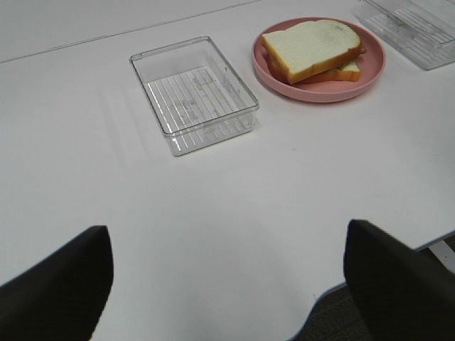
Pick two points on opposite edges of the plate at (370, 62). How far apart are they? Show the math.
Actual size ≈ 20.2 cm
Edges: (253, 60), (384, 60)
Size in the image = 384 - 253 = 131 px
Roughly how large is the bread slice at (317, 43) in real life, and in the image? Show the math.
Actual size ≈ 13.6 cm
Edges: (274, 60), (352, 30)
Size in the image = √((352 - 274)² + (60 - 30)²) = 84 px
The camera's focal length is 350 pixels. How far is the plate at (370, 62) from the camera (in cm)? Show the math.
Depth = focal length × actual size / size in the image = 350 × 20.2 / 131 = 54.0 cm
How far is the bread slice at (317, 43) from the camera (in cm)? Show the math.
Depth = focal length × actual size / size in the image = 350 × 13.6 / 84 = 56.7 cm
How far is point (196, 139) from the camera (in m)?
0.46
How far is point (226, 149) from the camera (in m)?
0.47
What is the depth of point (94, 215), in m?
0.41
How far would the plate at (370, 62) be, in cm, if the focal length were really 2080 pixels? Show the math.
Depth = focal length × actual size / size in the image = 2080 × 20.2 / 131 = 320.7 cm
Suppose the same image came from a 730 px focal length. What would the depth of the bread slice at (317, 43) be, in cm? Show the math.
Depth = focal length × actual size / size in the image = 730 × 13.6 / 84 = 118.2 cm
